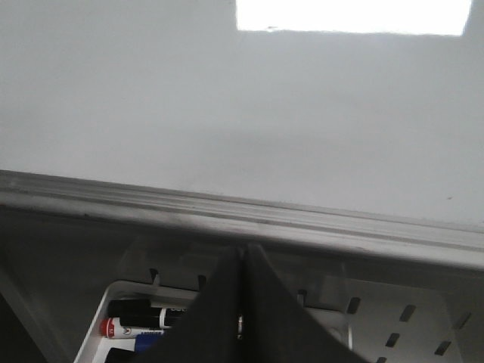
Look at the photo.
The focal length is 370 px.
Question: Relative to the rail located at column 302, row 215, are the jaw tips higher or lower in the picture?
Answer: The jaw tips are lower in the picture.

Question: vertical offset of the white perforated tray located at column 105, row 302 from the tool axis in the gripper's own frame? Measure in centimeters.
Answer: Move 14.2cm down.

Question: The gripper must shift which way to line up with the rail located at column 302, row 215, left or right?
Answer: Hmm, right.

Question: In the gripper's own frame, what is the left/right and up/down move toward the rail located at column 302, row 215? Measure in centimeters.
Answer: It's 3.2cm right and 2.0cm down.

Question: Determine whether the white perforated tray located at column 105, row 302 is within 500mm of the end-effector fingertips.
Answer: yes

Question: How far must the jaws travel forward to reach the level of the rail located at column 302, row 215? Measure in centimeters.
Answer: Approx. 7.9cm.

